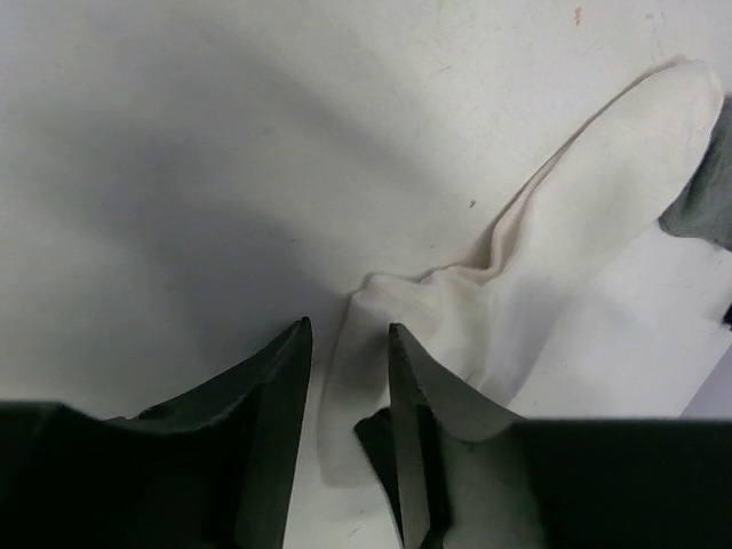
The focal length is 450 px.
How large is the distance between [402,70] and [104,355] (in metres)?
0.114

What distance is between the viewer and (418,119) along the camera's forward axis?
14.1 centimetres

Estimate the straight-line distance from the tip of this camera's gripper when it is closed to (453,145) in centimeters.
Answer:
7.3

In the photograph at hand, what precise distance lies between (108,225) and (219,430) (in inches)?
2.63

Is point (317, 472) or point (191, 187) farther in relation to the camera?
point (317, 472)

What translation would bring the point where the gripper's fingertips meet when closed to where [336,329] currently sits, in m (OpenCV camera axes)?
(-0.004, 0.001, 0.012)

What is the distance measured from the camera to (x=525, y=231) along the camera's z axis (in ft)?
0.625

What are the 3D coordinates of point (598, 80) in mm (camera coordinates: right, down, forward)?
(96, -81, 182)

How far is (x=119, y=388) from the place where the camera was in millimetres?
124

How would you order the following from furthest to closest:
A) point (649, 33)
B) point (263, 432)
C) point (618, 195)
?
point (618, 195) → point (649, 33) → point (263, 432)

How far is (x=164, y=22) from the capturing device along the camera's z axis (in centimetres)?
9.3

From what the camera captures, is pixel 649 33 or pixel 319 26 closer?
pixel 319 26

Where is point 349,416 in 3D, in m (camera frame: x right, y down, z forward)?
(-0.006, 0.056, 0.180)

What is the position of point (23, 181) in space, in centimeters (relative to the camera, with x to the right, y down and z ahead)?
(-7.1, -2.0, 9.2)

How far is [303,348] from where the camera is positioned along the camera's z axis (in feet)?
0.417

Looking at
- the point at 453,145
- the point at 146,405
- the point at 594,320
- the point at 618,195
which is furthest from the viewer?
the point at 594,320

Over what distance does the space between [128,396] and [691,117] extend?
0.888ft

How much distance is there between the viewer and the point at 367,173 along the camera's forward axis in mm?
139

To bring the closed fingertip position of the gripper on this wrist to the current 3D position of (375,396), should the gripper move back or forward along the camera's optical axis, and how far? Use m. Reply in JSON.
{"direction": "forward", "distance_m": 0.033}

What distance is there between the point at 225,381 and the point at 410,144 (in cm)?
9.2

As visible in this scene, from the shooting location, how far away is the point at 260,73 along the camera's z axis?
10.8 cm

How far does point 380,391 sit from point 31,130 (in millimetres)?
142

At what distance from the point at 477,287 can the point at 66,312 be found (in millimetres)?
141

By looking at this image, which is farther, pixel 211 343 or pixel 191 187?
pixel 211 343

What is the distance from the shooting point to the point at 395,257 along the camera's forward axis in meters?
0.162

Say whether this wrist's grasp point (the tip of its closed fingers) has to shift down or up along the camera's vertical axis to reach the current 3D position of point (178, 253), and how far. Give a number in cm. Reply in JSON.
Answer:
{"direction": "up", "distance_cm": 2.4}

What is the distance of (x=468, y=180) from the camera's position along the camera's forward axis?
0.165 m
